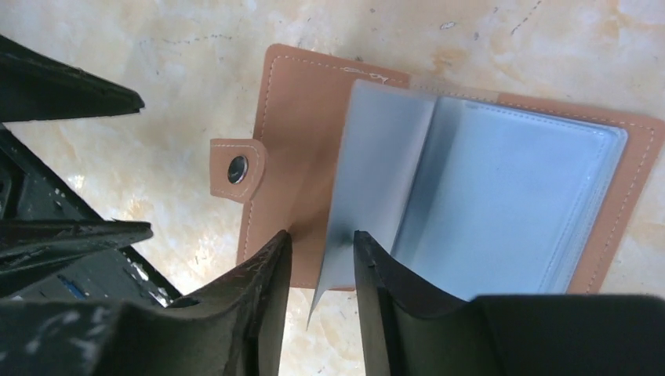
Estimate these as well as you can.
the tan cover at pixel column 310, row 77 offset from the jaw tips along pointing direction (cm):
4.3
